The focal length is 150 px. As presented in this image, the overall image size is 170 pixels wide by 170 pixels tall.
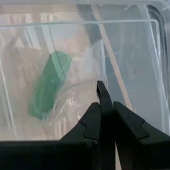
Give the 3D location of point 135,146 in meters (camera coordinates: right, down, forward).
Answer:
(0.020, 0.025, 0.061)

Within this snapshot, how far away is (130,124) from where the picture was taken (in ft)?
0.229

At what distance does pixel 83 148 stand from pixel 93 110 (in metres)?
0.053

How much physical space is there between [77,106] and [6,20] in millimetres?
205

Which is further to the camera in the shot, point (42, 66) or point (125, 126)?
point (42, 66)

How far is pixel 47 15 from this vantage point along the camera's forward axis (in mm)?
299

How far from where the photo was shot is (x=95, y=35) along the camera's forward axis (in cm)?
31.2

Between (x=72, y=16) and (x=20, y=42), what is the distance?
0.115 metres

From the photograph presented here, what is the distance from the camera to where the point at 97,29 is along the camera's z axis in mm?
312

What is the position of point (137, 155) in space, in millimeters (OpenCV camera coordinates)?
(21, 28, 60)

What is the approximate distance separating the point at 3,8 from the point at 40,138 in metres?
0.245

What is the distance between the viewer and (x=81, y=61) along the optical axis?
0.305 meters

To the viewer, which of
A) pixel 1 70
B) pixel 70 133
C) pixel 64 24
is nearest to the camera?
pixel 70 133

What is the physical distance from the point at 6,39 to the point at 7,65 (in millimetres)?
46

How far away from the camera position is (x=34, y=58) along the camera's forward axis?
0.290 m

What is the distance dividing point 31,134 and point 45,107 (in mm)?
52

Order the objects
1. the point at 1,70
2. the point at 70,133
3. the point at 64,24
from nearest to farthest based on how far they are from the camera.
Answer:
the point at 70,133 → the point at 1,70 → the point at 64,24

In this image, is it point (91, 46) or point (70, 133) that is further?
point (91, 46)

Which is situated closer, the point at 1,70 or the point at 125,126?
the point at 125,126

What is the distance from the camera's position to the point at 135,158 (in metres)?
0.062

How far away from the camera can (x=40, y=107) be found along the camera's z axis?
28.7 cm

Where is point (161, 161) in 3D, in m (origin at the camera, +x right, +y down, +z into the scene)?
(0.022, 0.022, 0.043)

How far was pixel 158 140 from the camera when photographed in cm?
5.6
